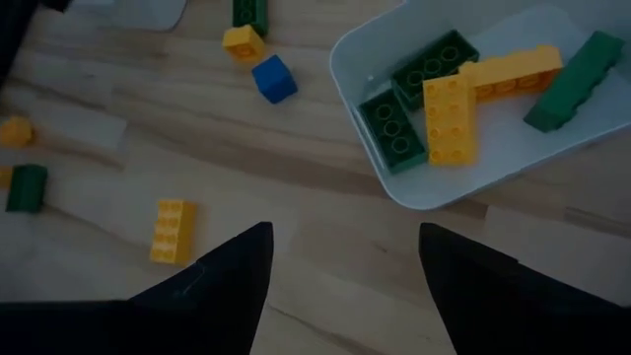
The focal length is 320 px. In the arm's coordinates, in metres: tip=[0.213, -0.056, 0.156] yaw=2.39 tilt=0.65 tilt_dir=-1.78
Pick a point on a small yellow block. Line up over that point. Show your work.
Small yellow block: pixel (244, 44)
Spot straight below the gripper: (404, 237)
Offset right in the image ≈ -0.150 m
Offset up in the image ≈ 0.195 m
Image right, in the arm's axes = (cos(yaw), sin(yaw)) = (cos(2.39), sin(2.39)) = (-0.731, 0.683)
Image up, in the arm's axes = (-sin(yaw), cos(yaw)) = (-0.683, -0.731)
Move = offset right × image right + offset up × image up = -0.150 × (-0.731, 0.683) + 0.195 × (-0.683, -0.731) = (-0.024, -0.245) m
New position = tip + move = (0.213, -0.056) + (-0.024, -0.245) = (0.189, -0.301) m
Length of the move = √((-0.024)² + (-0.245)²) = 0.246 m
Lined up to begin with (within 0.02 m)? 0.246 ≥ 0.02, so no
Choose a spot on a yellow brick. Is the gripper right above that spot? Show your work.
Yellow brick: pixel (520, 73)
Spot straight below the gripper: (404, 237)
Offset right in the image ≈ 0.089 m
Offset up in the image ≈ 0.114 m
Image right, in the arm's axes = (cos(yaw), sin(yaw)) = (cos(2.39), sin(2.39)) = (-0.731, 0.683)
Image up, in the arm's axes = (-sin(yaw), cos(yaw)) = (-0.683, -0.731)
Move = offset right × image right + offset up × image up = 0.089 × (-0.731, 0.683) + 0.114 × (-0.683, -0.731) = (-0.143, -0.023) m
New position = tip + move = (0.213, -0.056) + (-0.143, -0.023) = (0.070, -0.079) m
Length of the move = √((-0.143)² + (-0.023)²) = 0.145 m
Lined up (within 0.02 m)? 0.145 ≥ 0.02, so no
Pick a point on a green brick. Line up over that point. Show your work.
Green brick: pixel (582, 75)
Spot straight below the gripper: (404, 237)
Offset right in the image ≈ 0.124 m
Offset up in the image ≈ 0.108 m
Image right, in the arm's axes = (cos(yaw), sin(yaw)) = (cos(2.39), sin(2.39)) = (-0.731, 0.683)
Image up, in the arm's axes = (-sin(yaw), cos(yaw)) = (-0.683, -0.731)
Move = offset right × image right + offset up × image up = 0.124 × (-0.731, 0.683) + 0.108 × (-0.683, -0.731) = (-0.164, 0.006) m
New position = tip + move = (0.213, -0.056) + (-0.164, 0.006) = (0.049, -0.050) m
Length of the move = √((-0.164)² + 0.006²) = 0.164 m
Lined up to begin with (within 0.02 m)? 0.164 ≥ 0.02, so no
